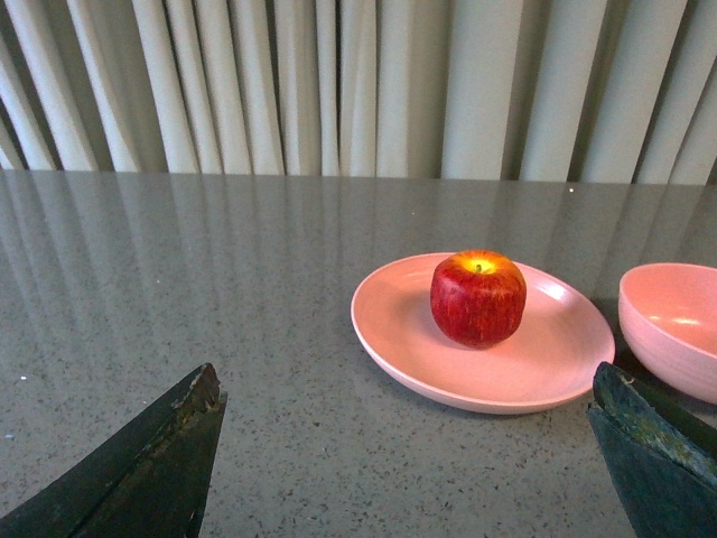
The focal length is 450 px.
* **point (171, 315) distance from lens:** 15 in.
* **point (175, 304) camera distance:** 16 in.
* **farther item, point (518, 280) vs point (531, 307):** Point (531, 307).
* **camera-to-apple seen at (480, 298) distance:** 12 in.
